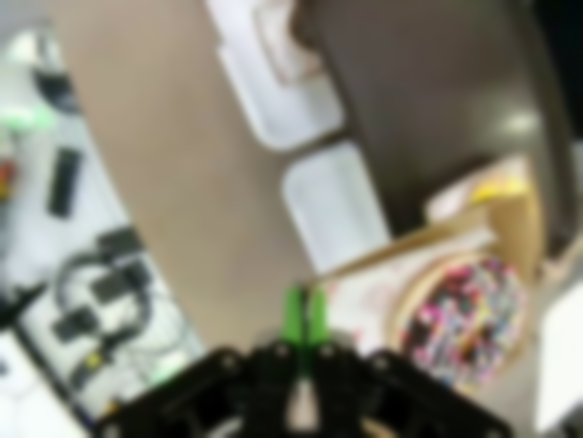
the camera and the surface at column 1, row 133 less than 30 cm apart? no
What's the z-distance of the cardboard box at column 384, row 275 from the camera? 16.2 cm
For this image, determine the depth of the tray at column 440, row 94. 32.5 cm
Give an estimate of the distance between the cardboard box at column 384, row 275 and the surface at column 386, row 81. 23.0 cm
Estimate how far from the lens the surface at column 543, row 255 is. 38.7 cm
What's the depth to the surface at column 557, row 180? 37.5 cm
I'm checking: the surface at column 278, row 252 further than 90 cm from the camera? no
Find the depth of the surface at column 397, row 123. 32.5 cm
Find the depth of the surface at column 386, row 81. 31.6 cm
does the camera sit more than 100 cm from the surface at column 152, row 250 no
